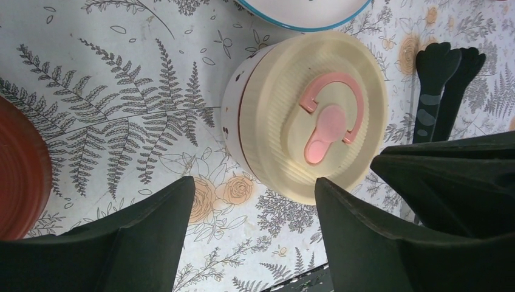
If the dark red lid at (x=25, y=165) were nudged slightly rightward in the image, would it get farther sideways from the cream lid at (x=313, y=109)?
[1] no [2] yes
[1] no
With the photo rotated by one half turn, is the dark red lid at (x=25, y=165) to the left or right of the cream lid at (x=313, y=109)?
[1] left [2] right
[2] right
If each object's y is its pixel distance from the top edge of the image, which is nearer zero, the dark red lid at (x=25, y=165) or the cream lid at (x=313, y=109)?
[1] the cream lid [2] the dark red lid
[1] the cream lid
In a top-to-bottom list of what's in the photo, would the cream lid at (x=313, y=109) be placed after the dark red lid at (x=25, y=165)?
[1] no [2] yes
[1] no
